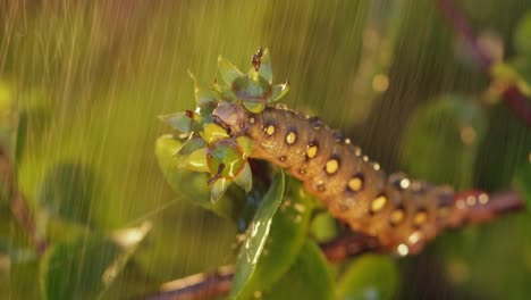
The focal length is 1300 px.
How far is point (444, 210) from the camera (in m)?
0.300
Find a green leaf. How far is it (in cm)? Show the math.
Position in the image: (445, 140)
Opposite edges: (427, 178), (464, 97)
Size in pixels = sqrt((464 - 427)^2 + (178 - 97)^2) = 89 px
Real size ≈ 2.2 cm
Distance = focal length * real size / size in pixels = 1300 * 2.2 / 89 = 32.1 cm
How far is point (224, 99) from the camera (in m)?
0.231
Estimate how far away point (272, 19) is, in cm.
33.1
